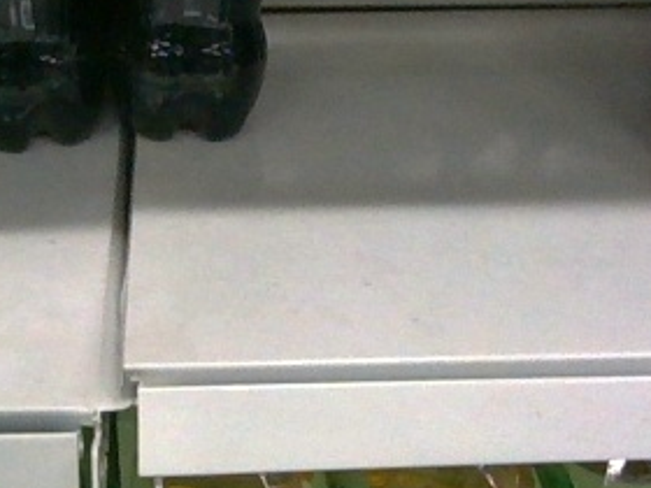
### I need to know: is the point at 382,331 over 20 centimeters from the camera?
Yes

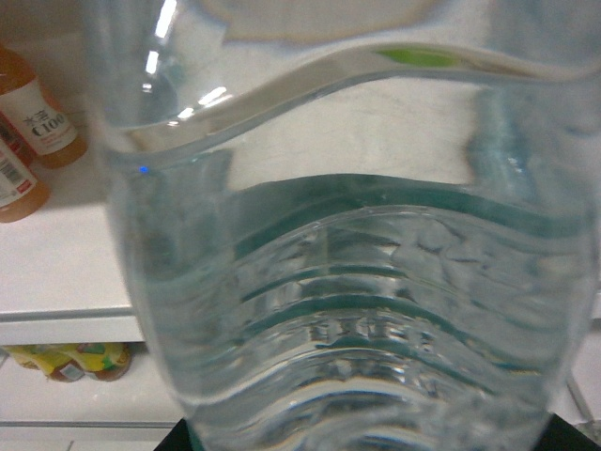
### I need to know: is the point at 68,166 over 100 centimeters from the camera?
No

